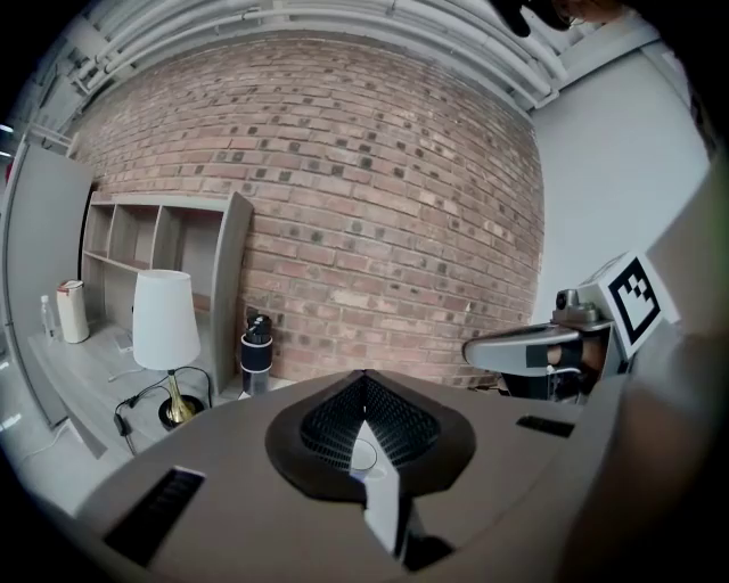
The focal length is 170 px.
1. How much distance lies between the surface at <436, 264> and the surface at <509, 343>, point to point in millimeters? Format: JSON
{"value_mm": 512}
2. i need the depth for the surface at <416, 288>
I need it in millimeters. Format: JSON
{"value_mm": 585}
3. Which is farther from the spot the photo was taken from, the surface at <328, 163> or the surface at <509, 343>? Format: JSON
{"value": "surface at <328, 163>"}
4. I need the actual distance from the surface at <424, 286> to the surface at <328, 163>, not the on-screen one. I need it in millimeters. Format: JSON
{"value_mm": 528}
5. Distance of the surface at <436, 264> from the lens in millimeters? Format: JSON
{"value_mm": 587}
6. How far do you reckon the surface at <416, 288> is from the surface at <442, 304> in millimeters? Format: JSON
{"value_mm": 130}
